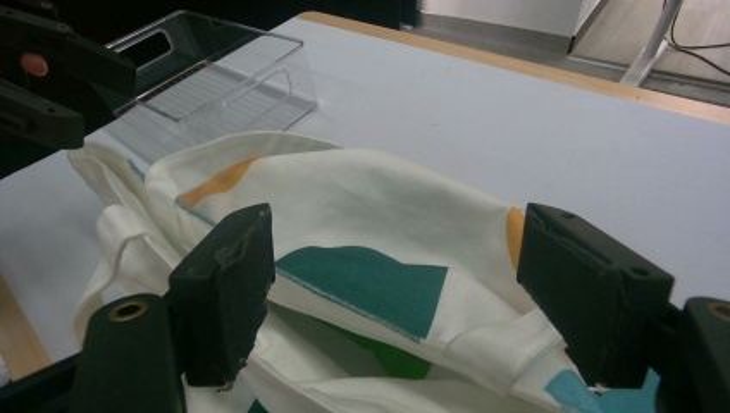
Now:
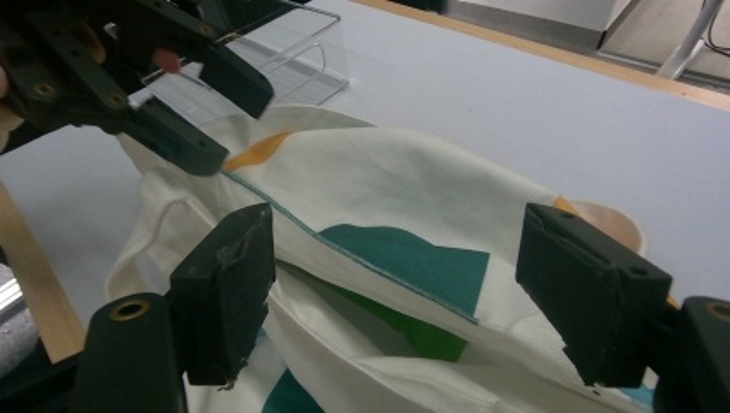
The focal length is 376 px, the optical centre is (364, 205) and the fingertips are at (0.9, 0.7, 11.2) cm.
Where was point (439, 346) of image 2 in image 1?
[406, 362]
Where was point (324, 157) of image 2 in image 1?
[288, 181]
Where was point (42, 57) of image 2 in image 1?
out of view
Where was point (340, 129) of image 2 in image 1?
[302, 153]
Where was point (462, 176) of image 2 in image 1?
[421, 193]
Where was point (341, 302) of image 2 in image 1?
[307, 324]
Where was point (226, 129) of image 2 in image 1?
[190, 159]
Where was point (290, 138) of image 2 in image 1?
[254, 164]
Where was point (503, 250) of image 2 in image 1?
[465, 263]
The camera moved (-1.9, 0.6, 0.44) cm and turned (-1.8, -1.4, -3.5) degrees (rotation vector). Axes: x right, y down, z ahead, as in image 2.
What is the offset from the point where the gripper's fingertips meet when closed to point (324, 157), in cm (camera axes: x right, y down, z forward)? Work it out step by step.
Same point in image 1: (288, 181)
Lens distortion: small
With the camera's turn undone = (288, 181) rotated by (1.8, 1.4, 3.5) degrees = (299, 165)
Disparity in x = 299 - 324 = -25 px
Pixels from centre = 299 - 364 = -65 px
Depth = (focal length × move right - pixels from centre × move ahead) / disparity = (376 × (-1.9) - (-65) × 0.44) / (-25) = (-714.4 - (-28.6)) / (-25) = -685.8 / (-25) = 27.4 cm
Right of the camera = (x - centre x) × depth / focal length = (324 - 364) × 27.4 / 376 = -2.9 cm
Down from the camera = (y - centre y) × depth / focal length = (157 - 205) × 27.4 / 376 = -3.5 cm
From the fingertips = (right, down, depth) - fingertips = (-2.9, -3.5, 27.4) - (0.9, 0.7, 11.2) = (-3.8, -4.2, 16.2) cm
Between the fingers? no
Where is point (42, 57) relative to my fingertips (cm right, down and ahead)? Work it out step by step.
Same point in image 1: out of view, so can't triangulate
Depth ≈ 16.9 cm
Right of the camera = (x - centre x) × depth / focal length = (42 - 364) × 16.9 / 376 = -14.5 cm
Down from the camera = (y - centre y) × depth / focal length = (57 - 205) × 16.9 / 376 = -6.7 cm
From the fingertips = (right, down, depth) - fingertips = (-14.5, -6.7, 16.9) - (0.9, 0.7, 11.2) = (-15.4, -7.4, 5.7) cm
Between the fingers? no
